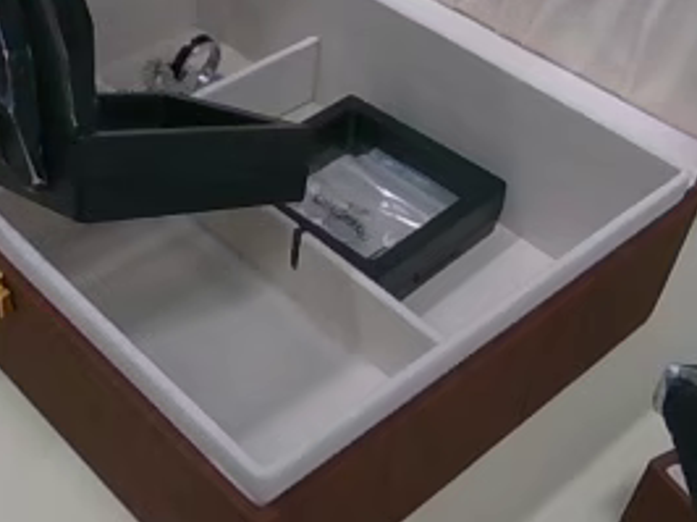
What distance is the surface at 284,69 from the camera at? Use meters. 0.364 meters
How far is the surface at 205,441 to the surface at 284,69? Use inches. 7.2 inches
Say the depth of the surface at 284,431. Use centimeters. 27.7 centimeters
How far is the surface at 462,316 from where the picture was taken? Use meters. 0.316 meters
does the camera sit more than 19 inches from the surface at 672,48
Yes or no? no
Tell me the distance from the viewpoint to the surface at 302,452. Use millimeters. 212 millimeters
